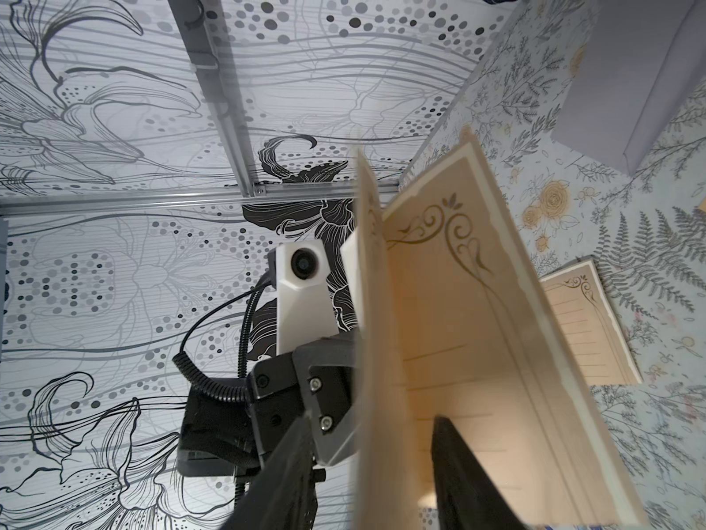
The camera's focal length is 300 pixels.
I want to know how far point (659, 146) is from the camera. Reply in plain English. In camera coordinates, point (659, 146) has a depth of 25.1 cm.
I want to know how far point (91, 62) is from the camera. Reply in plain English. In camera coordinates, point (91, 62) has a depth of 42.9 cm.
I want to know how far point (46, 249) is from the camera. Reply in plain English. In camera coordinates, point (46, 249) has a depth of 72.9 cm.
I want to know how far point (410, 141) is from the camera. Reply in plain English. In camera coordinates, point (410, 141) has a depth of 71.1 cm.
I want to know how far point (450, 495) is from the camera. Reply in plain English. In camera coordinates, point (450, 495) has a depth of 7.5 cm.
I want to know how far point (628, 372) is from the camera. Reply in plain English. In camera coordinates, point (628, 372) has a depth of 29.5 cm.
